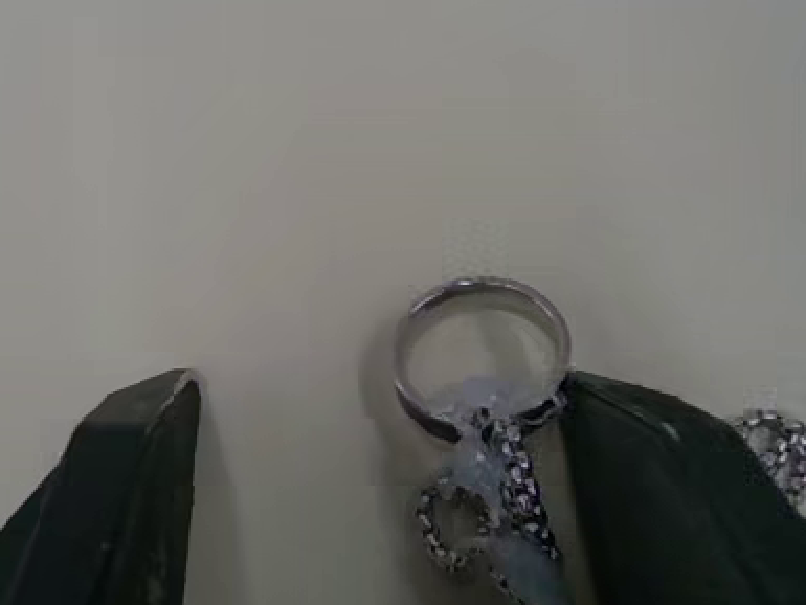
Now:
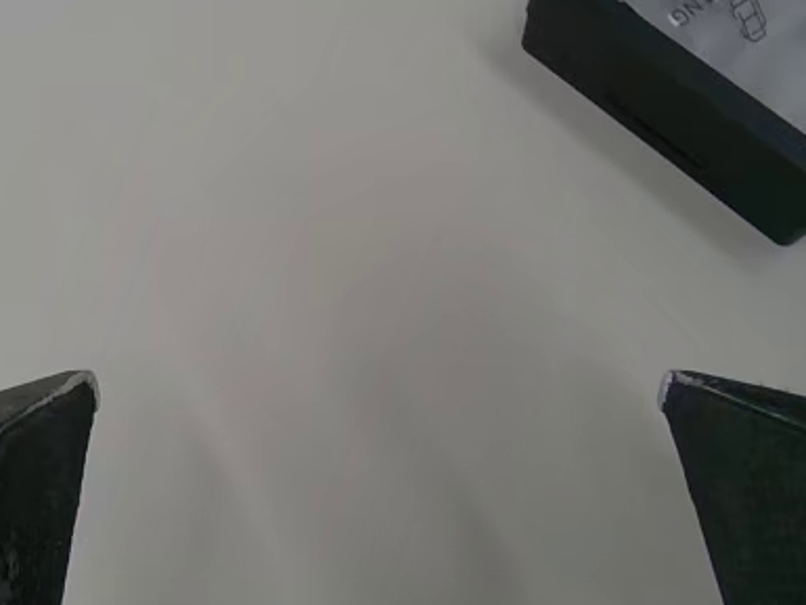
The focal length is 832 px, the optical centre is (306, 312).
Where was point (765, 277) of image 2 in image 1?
out of view
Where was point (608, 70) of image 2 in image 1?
out of view
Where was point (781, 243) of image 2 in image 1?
out of view
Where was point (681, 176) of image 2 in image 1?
out of view
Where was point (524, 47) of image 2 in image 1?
out of view
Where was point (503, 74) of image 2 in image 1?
out of view
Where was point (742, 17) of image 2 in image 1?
out of view
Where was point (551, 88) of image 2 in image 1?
out of view
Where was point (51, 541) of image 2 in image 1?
on the gripper
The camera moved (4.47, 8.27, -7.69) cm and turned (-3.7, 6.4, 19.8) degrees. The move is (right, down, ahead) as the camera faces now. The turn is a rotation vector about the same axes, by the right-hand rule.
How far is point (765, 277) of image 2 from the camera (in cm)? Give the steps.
Same point in image 1: out of view, so can't triangulate
Depth ~ 15.3 cm
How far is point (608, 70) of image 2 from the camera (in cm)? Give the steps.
Same point in image 1: out of view, so can't triangulate
Depth ~ 15.6 cm
